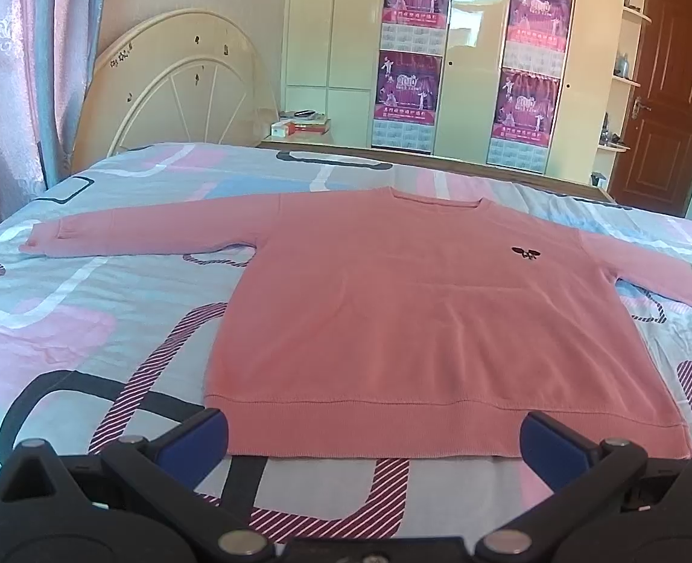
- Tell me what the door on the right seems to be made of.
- It seems to be made of wood.
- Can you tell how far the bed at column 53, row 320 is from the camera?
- 432 millimeters.
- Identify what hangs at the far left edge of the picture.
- It is a curtain in pale lilac and blue.
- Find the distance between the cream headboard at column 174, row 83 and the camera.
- 1424 millimeters or so.
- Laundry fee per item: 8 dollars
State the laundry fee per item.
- 8 dollars
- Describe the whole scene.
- This is a bedroom where a piece of clothing is spread out flat on a bed with a patterned cover. Behind the bed are pale cabinets with calendar-like posters, shelves and a brown door. Dark gripper parts with blue pads show along the bottom edge.
